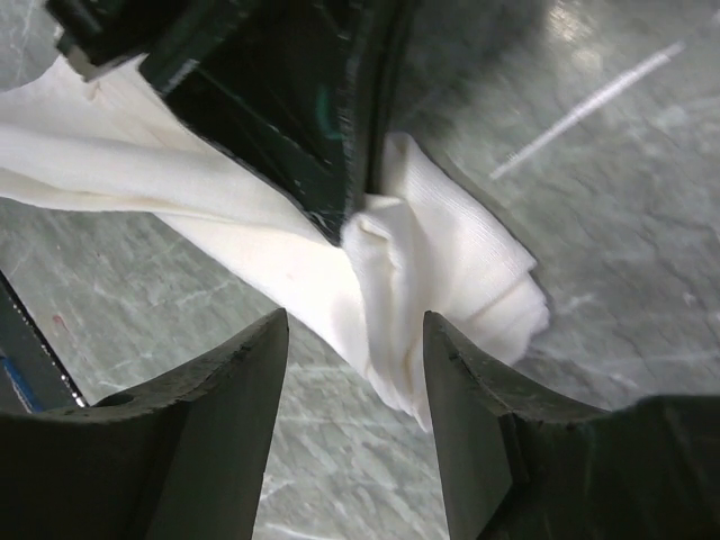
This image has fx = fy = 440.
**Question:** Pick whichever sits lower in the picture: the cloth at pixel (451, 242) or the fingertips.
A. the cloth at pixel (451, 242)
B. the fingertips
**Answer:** B.

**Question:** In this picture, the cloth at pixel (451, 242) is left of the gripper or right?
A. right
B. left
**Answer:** A.

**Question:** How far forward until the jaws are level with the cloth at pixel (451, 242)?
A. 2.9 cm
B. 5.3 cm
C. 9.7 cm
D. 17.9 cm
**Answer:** A.

